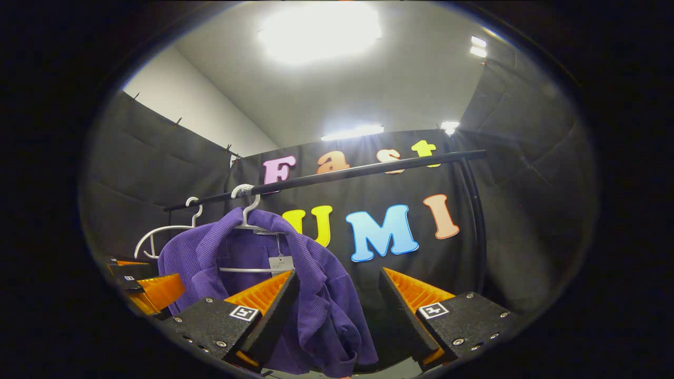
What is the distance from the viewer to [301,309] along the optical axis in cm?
24.5

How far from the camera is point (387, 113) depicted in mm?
2380

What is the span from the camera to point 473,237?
66.0cm

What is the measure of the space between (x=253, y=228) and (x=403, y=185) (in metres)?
0.87

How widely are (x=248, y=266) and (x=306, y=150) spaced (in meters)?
1.13

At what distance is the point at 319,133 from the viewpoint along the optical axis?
282.7cm

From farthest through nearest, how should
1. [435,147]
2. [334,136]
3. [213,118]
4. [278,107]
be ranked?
[334,136] > [278,107] > [213,118] > [435,147]

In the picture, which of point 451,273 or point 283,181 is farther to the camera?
point 451,273

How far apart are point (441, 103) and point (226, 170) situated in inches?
121.49

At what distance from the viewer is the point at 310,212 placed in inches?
38.42

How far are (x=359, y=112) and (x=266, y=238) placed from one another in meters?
2.60

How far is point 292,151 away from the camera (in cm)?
128.5

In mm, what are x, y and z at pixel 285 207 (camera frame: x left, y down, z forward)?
(337, 97, 1030)

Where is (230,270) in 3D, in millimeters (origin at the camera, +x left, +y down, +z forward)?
(199, 160, 235)

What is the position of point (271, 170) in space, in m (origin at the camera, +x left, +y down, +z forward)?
(0.510, -0.201, 1.210)

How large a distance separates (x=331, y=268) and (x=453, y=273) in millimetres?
750

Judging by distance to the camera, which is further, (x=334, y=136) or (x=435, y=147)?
(x=334, y=136)

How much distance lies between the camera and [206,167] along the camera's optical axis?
102.3 centimetres

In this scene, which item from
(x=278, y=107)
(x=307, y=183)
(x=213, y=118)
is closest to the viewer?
(x=307, y=183)

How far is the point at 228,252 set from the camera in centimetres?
25.0

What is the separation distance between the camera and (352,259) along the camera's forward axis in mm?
786

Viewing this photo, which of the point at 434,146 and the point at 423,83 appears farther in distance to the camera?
the point at 423,83

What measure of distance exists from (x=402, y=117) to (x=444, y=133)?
1.62 m
